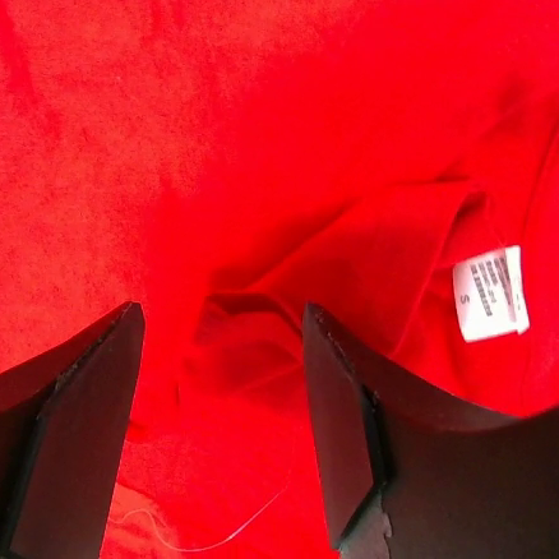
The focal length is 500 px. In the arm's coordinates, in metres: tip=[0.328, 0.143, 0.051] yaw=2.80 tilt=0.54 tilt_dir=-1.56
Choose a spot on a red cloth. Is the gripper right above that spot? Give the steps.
Red cloth: at (223, 137)
Where the gripper would land: (248, 265)
Error right in the image ≈ -0.008 m
Error up in the image ≈ 0.047 m
Image right, in the arm's axes = (cos(yaw), sin(yaw)) = (cos(2.80), sin(2.80)) = (-0.942, 0.335)
Image up, in the arm's axes = (-sin(yaw), cos(yaw)) = (-0.335, -0.942)
Move = error right * image right + error up * image up = -0.008 * (-0.942, 0.335) + 0.047 * (-0.335, -0.942) = (-0.008, -0.047) m
Target = tip + move = (0.328, 0.143) + (-0.008, -0.047) = (0.320, 0.096) m
Length of the move = sqrt((-0.008)^2 + (-0.047)^2) = 0.048 m
Lined up (within 0.02 m)? 0.048 >= 0.02, so no
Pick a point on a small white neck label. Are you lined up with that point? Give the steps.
Small white neck label: at (488, 281)
Where the gripper would land: (248, 265)
Error right in the image ≈ 0.080 m
Error up in the image ≈ 0.007 m (as if seen from straight overhead; perspective puts the point's pixel below the landing spot)
Image right, in the arm's axes = (cos(yaw), sin(yaw)) = (cos(2.80), sin(2.80)) = (-0.942, 0.335)
Image up, in the arm's axes = (-sin(yaw), cos(yaw)) = (-0.335, -0.942)
Move = error right * image right + error up * image up = 0.080 * (-0.942, 0.335) + 0.007 * (-0.335, -0.942) = (-0.078, 0.020) m
Target = tip + move = (0.328, 0.143) + (-0.078, 0.020) = (0.250, 0.163) m
Length of the move = sqrt((-0.078)^2 + 0.020^2) = 0.081 m
Lined up (within 0.02 m)? 0.081 >= 0.02, so no
